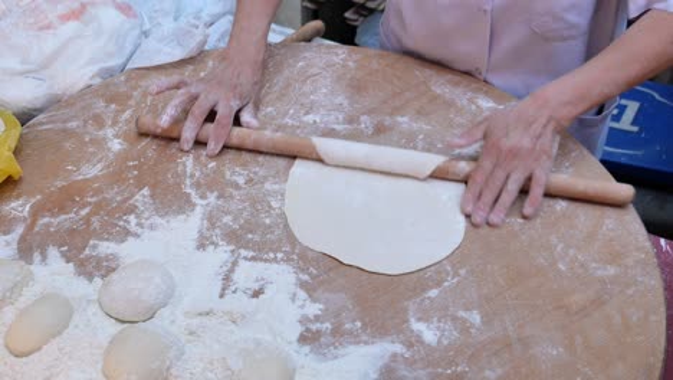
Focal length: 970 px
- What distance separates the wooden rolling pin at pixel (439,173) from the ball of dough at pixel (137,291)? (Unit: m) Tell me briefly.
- Approximately 0.395 m.
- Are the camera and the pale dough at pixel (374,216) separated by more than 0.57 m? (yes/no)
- yes
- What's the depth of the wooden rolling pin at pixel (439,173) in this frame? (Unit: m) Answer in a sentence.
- The depth is 1.206 m.
